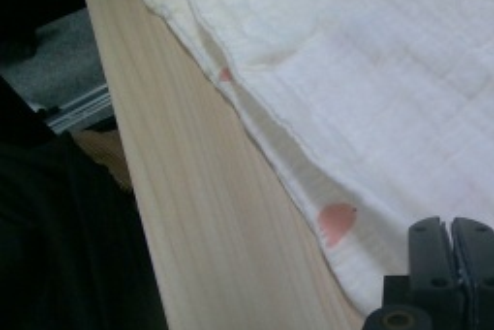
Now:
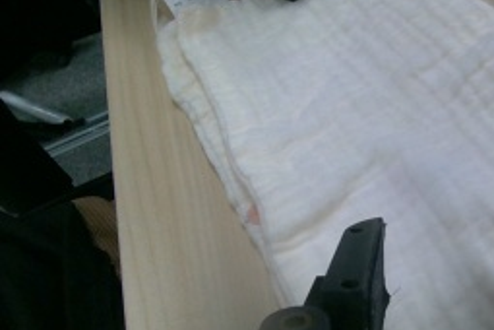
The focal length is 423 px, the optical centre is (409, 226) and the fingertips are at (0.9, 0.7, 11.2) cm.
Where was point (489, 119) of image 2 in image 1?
out of view
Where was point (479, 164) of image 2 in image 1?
[397, 16]
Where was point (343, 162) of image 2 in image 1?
[293, 28]
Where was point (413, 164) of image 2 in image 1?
[346, 21]
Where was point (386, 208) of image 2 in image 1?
[328, 57]
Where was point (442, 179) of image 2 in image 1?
[369, 28]
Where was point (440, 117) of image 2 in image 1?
out of view
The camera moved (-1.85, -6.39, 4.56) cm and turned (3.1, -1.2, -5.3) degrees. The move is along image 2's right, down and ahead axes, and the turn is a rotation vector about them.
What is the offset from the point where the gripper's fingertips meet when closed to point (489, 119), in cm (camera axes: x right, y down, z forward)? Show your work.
Same point in image 1: out of view, so can't triangulate
Depth: about 16.3 cm
Right of the camera = (x - centre x) * depth / focal length = (489 - 409) * 16.3 / 423 = 3.1 cm
Down from the camera = (y - centre y) * depth / focal length = (119 - 226) * 16.3 / 423 = -4.1 cm
Offset = (right, down, depth) - fingertips = (3.1, -4.1, 16.3) - (0.9, 0.7, 11.2) = (2.2, -4.8, 5.1) cm
Would closing now pinch that exact spot? no
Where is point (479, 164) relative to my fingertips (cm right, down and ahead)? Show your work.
Same point in image 1: (397, 16)
Lens distortion: small
With the camera's turn undone = (397, 16) rotated by (-3.1, 1.2, 5.3) degrees = (424, 44)
Shift in y = 44 - 164 = -120 px
Pixels from centre = 44 - 226 = -182 px
Depth = (focal length * move down - pixels from centre * move ahead) / shift = (423 * (-6.39) - (-182) * 4.56) / (-120) = (-2702.97 - (-829.92)) / (-120) = -1873.05 / (-120) = 15.6 cm
Right of the camera = (x - centre x) * depth / focal length = (479 - 409) * 15.6 / 423 = 2.6 cm
Down from the camera = (y - centre y) * depth / focal length = (164 - 226) * 15.6 / 423 = -2.3 cm
Offset = (right, down, depth) - fingertips = (2.6, -2.3, 15.6) - (0.9, 0.7, 11.2) = (1.7, -3.0, 4.4) cm
Would closing now pinch that exact spot? no
